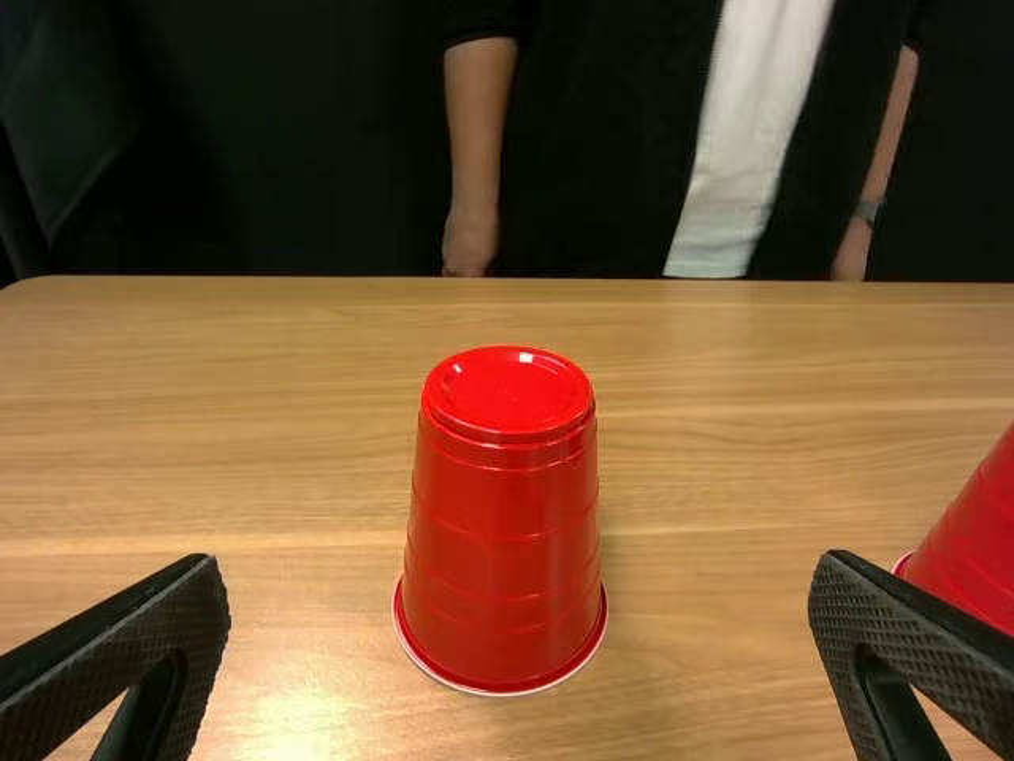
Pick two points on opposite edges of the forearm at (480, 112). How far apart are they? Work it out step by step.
True span ~ 15.9 cm
Edges: (480, 40), (480, 210)
Apparent span = 210 - 40 = 170 px
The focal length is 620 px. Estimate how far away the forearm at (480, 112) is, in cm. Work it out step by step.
Depth = focal length * true span / apparent span = 620 * 15.9 / 170 = 58.0 cm
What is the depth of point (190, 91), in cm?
58.4
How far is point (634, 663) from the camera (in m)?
0.253
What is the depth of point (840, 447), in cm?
39.0
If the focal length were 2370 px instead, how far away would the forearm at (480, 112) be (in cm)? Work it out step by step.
Depth = focal length * true span / apparent span = 2370 * 15.9 / 170 = 221.7 cm
